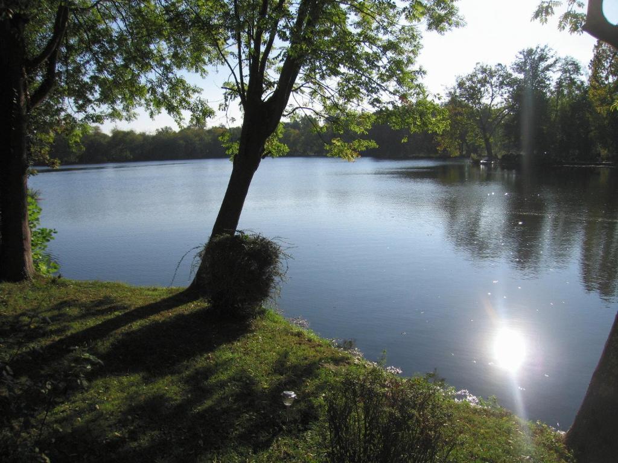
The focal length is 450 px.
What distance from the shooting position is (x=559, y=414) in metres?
6.21

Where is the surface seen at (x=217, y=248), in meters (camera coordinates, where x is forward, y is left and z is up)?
(6.90, 1.41, -0.26)

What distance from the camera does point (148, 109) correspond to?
459 inches

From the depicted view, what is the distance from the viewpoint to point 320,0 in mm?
7355

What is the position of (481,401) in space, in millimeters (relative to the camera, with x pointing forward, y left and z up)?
(5961, -2301, -2269)

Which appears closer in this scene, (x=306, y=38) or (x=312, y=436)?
(x=312, y=436)

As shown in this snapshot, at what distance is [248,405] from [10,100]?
6614mm

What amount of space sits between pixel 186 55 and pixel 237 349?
7.06m

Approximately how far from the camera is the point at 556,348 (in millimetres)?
8125

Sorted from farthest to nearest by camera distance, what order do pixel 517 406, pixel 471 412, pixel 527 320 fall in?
pixel 527 320, pixel 517 406, pixel 471 412

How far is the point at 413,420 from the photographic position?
9.58ft

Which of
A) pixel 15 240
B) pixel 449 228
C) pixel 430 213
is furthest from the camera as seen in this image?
pixel 430 213

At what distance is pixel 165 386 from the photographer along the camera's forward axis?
4.72m

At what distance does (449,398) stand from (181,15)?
24.8 feet

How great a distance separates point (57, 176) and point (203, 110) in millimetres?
50069

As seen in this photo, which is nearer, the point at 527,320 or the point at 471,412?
the point at 471,412

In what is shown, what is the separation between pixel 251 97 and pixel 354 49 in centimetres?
208

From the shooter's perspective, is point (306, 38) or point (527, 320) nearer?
point (306, 38)

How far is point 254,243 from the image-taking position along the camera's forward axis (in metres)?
6.98

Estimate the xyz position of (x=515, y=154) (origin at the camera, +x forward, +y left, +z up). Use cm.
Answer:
(5997, -2759, 1030)

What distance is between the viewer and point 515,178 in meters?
41.0

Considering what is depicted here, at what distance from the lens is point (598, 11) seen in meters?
4.62

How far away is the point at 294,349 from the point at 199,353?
1.34 metres
